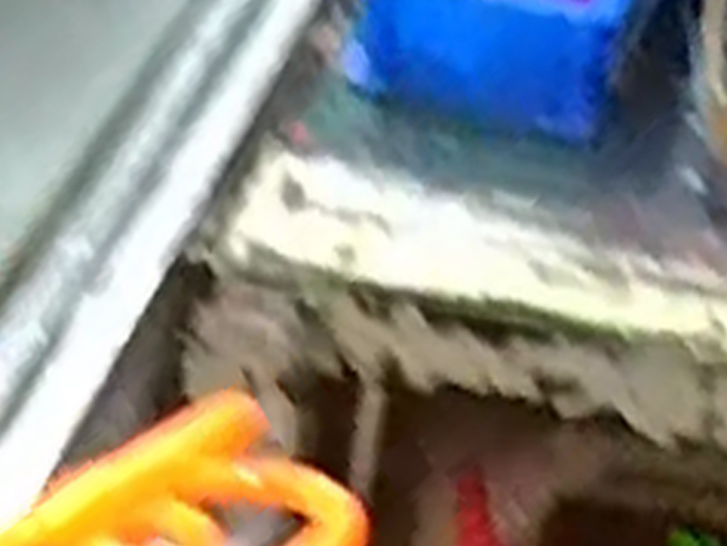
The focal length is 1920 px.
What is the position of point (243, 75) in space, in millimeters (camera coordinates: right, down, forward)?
(-46, -76, 737)

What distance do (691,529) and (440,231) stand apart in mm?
336

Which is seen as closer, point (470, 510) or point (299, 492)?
point (299, 492)

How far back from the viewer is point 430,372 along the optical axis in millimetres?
631

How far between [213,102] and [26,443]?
7.35 inches

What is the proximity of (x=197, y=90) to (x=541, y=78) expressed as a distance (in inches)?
5.26

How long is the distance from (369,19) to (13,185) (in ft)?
0.47

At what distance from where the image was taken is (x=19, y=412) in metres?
0.59

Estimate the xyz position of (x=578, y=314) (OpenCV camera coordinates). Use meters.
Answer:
(0.068, 0.013, 0.610)

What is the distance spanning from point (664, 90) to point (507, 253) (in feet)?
0.34

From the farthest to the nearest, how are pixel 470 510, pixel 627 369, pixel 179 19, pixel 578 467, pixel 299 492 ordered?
1. pixel 578 467
2. pixel 179 19
3. pixel 470 510
4. pixel 627 369
5. pixel 299 492

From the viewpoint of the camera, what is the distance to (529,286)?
62.2 cm

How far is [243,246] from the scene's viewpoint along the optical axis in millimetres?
631

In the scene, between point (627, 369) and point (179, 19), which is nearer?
point (627, 369)

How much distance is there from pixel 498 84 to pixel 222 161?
10.3 centimetres

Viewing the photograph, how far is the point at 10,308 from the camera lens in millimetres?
643

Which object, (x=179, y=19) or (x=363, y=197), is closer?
(x=363, y=197)

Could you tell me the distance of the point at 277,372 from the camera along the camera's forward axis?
639mm

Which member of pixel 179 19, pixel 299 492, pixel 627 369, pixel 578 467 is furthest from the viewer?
pixel 578 467

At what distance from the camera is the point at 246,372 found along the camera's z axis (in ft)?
2.10

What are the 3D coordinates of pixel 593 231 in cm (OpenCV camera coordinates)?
(7.9, -1.4, 65.6)

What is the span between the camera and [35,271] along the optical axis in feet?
2.15

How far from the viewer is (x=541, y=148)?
68.5cm
